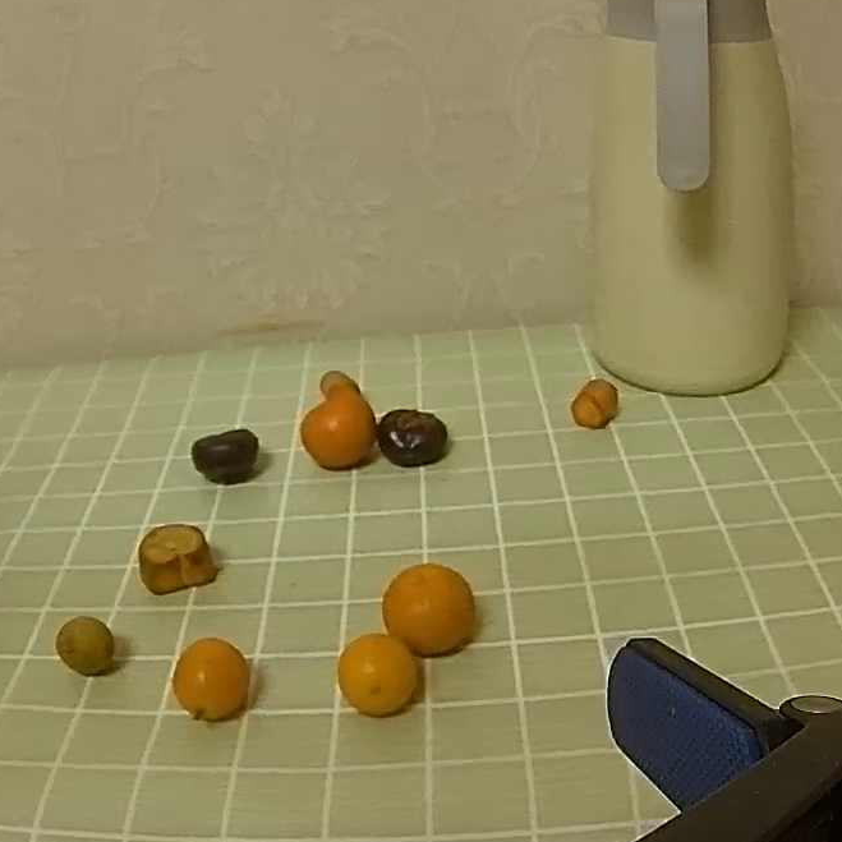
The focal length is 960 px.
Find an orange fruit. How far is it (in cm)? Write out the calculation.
Position in the image: (429, 607)
Opposite edges: (382, 610), (475, 610)
Size in the image = 475 - 382 = 93 px
Physical size: about 3.9 cm
Distance from the camera = focal length * physical size / size in the image = 960 * 3.9 / 93 = 40.3 cm
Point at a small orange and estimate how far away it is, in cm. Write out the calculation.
Position in the image: (210, 677)
Opposite edges: (171, 679), (249, 679)
Size in the image = 249 - 171 = 78 px
Physical size: about 3.1 cm
Distance from the camera = focal length * physical size / size in the image = 960 * 3.1 / 78 = 38.2 cm
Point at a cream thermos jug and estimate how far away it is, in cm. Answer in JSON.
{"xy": [693, 198], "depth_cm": 48.1}
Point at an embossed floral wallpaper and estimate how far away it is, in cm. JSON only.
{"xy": [174, 1], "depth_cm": 58.9}
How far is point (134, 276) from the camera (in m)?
0.684
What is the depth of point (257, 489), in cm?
52.3
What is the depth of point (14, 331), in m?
0.712
